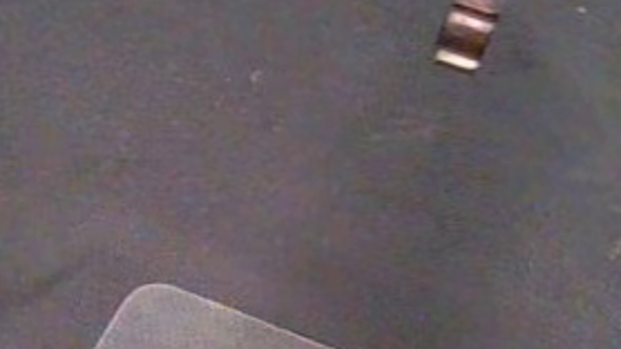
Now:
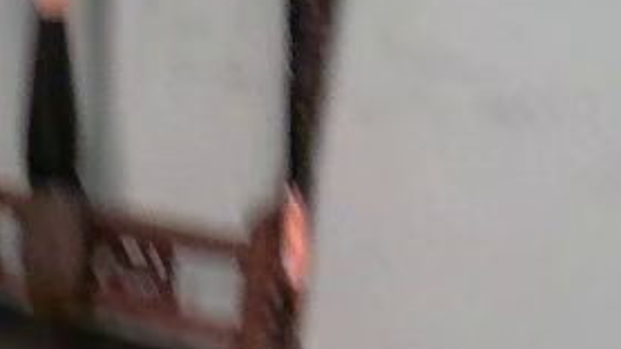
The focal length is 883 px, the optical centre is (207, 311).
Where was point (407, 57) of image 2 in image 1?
out of view
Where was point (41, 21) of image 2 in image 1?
out of view
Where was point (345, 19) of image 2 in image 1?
out of view
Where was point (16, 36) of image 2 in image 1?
out of view
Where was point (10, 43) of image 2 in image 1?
out of view
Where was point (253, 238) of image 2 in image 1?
out of view
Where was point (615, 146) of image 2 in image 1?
out of view
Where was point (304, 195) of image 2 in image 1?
out of view
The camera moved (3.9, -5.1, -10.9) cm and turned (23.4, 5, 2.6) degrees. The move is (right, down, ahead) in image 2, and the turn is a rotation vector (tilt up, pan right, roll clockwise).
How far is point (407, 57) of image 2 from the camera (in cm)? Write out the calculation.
Match in image 1: out of view, so can't triangulate
Depth by eye ≈ 36.0 cm
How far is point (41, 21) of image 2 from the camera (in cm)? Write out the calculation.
Match in image 1: out of view, so can't triangulate
Depth by eye ≈ 33.0 cm
